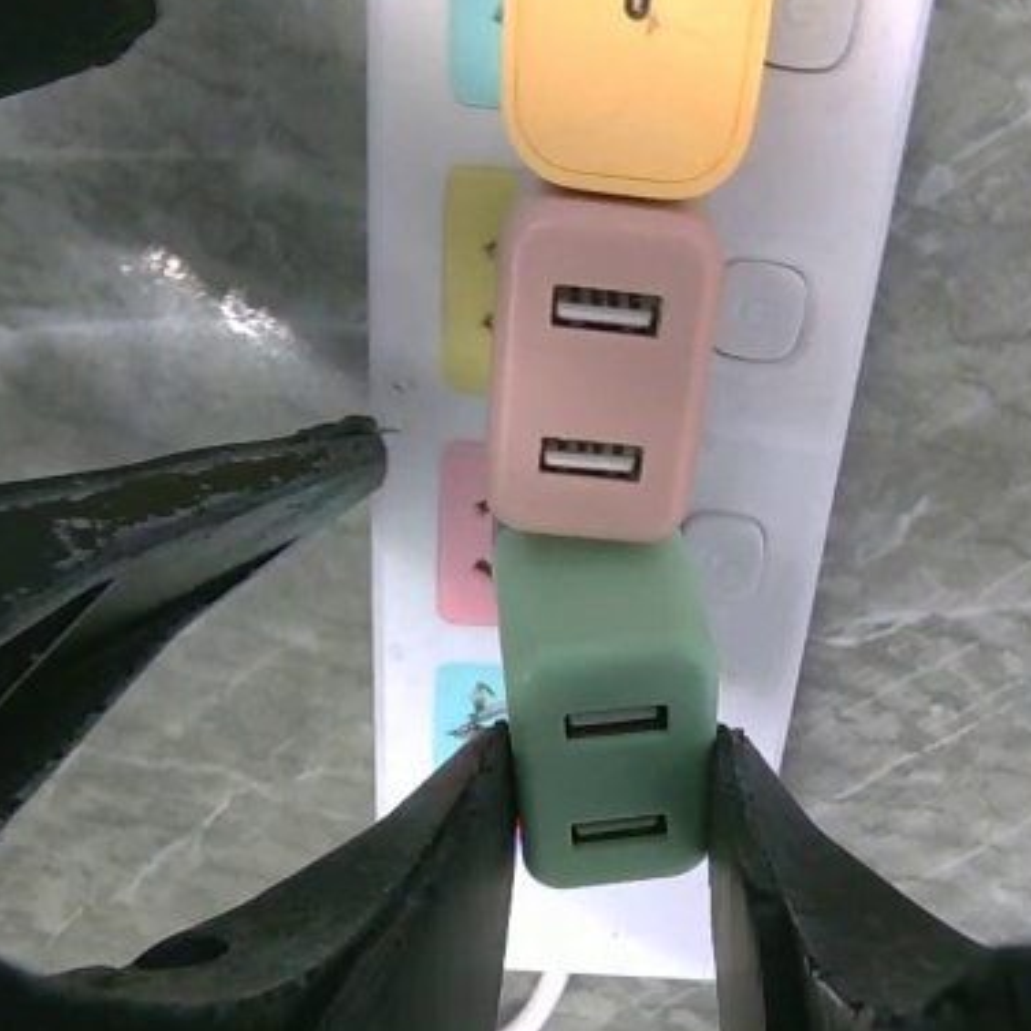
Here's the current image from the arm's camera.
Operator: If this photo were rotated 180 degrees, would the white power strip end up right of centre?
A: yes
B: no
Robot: B
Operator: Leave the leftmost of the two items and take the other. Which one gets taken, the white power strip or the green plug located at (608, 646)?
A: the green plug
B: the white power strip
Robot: B
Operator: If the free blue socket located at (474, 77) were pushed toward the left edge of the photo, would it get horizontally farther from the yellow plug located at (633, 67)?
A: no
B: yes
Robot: B
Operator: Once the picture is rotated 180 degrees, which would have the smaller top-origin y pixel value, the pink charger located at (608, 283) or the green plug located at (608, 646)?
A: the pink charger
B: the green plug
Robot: B
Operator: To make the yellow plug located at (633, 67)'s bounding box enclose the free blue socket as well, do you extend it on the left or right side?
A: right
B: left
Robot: B
